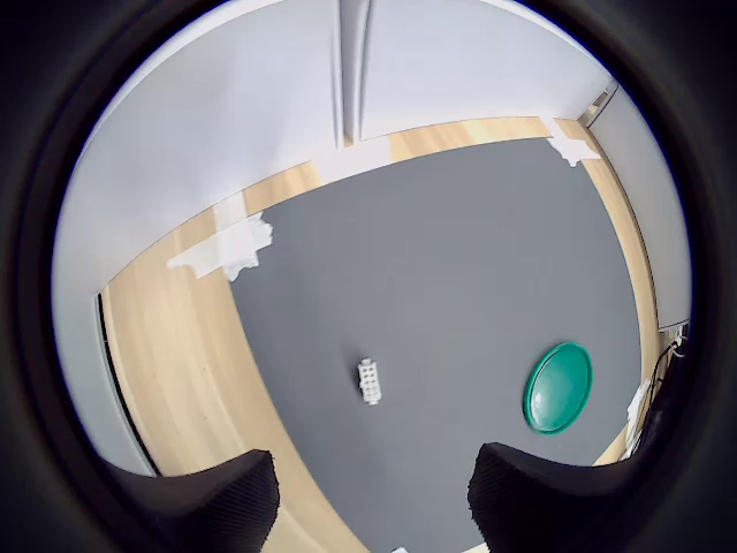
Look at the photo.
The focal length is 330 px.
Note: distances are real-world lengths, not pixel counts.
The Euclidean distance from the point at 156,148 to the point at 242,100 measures 0.063 m.
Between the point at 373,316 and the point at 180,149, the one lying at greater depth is the point at 373,316.
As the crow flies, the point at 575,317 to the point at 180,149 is 0.336 m.
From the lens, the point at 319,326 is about 0.225 m away.
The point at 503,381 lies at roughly 0.220 m from the camera.
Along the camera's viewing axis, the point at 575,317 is 0.232 m out.
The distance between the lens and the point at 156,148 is 0.125 m.
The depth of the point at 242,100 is 0.138 m.
